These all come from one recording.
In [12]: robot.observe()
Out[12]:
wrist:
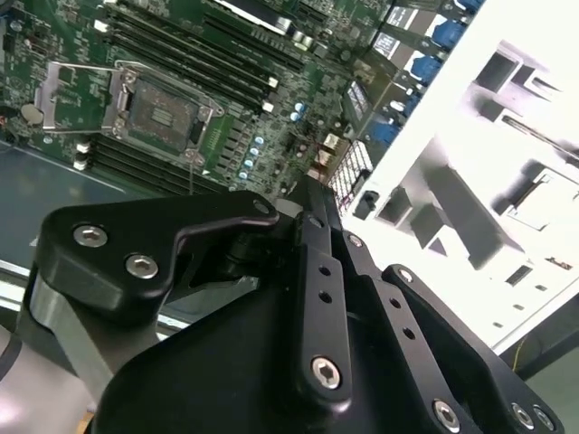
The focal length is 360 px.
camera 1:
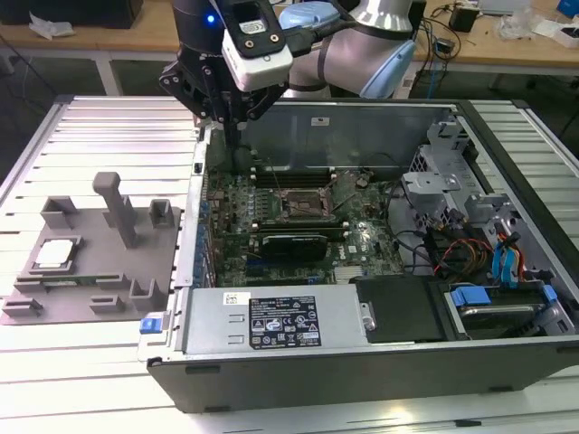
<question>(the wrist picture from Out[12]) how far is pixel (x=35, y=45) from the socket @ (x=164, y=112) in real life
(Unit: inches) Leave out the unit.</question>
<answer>4.7</answer>
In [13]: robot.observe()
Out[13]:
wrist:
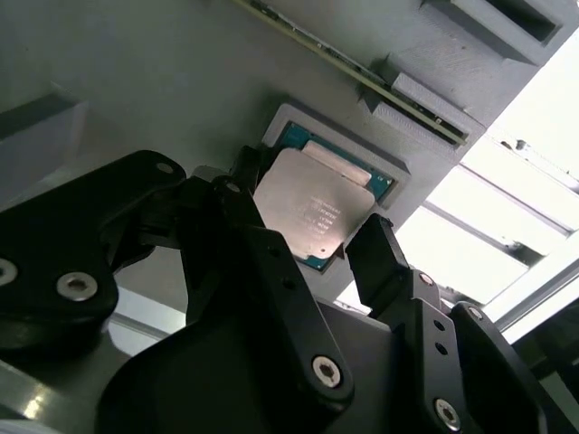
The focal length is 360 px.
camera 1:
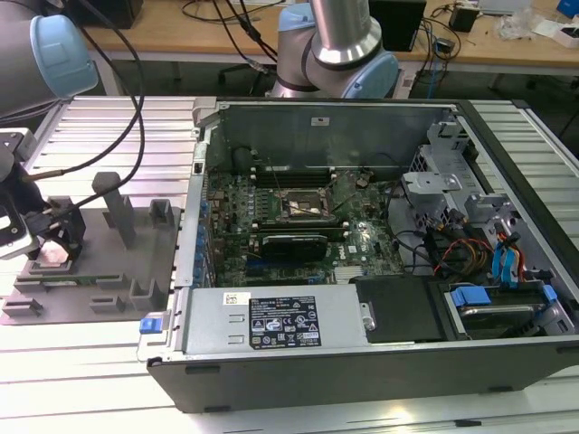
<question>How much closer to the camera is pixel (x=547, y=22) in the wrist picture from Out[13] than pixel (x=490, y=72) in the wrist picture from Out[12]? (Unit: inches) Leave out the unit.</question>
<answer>8.0</answer>
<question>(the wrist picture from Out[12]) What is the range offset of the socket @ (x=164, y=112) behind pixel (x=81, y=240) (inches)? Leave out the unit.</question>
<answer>10.5</answer>
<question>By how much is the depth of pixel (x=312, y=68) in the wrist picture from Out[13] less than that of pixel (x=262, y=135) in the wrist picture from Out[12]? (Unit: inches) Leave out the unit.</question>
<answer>8.6</answer>
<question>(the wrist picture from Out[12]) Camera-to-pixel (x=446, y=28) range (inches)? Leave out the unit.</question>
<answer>7.5</answer>
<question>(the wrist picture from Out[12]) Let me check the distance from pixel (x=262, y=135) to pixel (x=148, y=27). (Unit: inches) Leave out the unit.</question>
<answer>5.2</answer>
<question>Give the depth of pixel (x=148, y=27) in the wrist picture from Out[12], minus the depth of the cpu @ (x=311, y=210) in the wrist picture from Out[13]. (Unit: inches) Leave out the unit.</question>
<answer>6.1</answer>
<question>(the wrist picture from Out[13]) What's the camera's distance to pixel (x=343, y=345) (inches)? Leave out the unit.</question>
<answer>3.0</answer>
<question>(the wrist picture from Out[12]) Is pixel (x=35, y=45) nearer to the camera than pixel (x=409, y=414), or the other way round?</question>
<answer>pixel (x=409, y=414)</answer>
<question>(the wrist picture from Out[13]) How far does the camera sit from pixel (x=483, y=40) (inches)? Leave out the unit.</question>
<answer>4.6</answer>
